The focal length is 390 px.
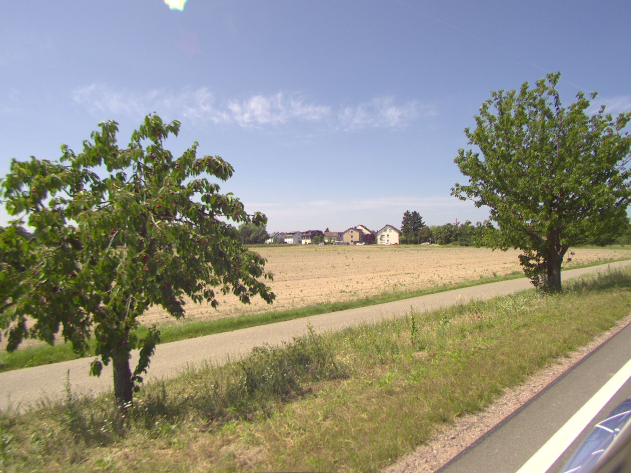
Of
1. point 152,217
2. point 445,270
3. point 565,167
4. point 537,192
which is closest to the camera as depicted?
point 152,217

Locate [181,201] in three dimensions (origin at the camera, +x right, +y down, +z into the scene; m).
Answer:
(-1.63, -0.41, 4.67)

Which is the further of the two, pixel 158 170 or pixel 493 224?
pixel 493 224

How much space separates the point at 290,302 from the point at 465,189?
8.67 metres

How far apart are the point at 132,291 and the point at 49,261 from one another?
0.96 metres

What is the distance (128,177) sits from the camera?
467 cm

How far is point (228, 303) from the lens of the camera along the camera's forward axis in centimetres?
1648

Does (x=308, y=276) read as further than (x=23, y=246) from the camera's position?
Yes

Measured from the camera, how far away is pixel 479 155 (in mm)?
14611

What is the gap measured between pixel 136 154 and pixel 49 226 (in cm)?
112

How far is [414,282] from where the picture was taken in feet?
82.2

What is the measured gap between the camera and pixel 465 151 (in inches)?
594

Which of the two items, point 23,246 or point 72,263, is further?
point 23,246

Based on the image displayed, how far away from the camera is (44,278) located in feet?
12.5

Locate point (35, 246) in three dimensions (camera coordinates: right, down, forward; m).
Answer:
(-3.15, 0.11, 4.23)

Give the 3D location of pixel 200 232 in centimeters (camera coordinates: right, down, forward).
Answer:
(-141, -5, 472)

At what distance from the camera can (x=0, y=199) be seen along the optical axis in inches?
142

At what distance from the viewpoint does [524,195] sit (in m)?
14.5

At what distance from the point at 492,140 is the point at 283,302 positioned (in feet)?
33.1

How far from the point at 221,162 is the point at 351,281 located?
20.7 metres

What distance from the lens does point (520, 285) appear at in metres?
22.6

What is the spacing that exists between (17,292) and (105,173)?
68.7 inches

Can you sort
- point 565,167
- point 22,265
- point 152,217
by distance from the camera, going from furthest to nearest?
point 565,167, point 22,265, point 152,217
